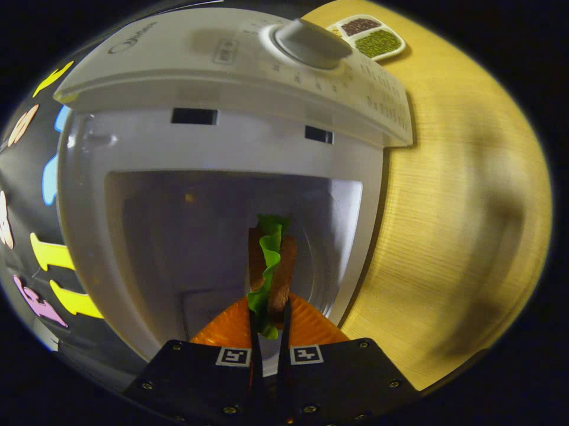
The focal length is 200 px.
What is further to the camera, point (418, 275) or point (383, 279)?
point (383, 279)

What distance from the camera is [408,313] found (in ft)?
0.497

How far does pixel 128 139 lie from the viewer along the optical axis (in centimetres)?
5.5

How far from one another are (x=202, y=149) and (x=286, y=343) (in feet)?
0.362

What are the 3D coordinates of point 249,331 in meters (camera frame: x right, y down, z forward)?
(-0.016, 0.069, 0.078)

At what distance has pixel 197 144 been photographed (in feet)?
0.249

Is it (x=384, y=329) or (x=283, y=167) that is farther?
(x=384, y=329)

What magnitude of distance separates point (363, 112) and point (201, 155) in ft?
0.314

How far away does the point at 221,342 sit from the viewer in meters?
0.066

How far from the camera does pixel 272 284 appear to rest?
4.34 inches

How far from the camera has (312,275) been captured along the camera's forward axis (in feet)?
0.690

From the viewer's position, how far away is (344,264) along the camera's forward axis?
0.593ft

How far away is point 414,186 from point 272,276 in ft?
0.541

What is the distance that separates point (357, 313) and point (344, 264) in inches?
4.58

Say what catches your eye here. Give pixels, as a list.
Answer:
- microwave (217, 118)

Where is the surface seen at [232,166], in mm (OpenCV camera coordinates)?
(-26, -27, 90)

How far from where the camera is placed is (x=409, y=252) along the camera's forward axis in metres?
0.164

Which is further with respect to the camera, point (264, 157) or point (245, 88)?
point (264, 157)
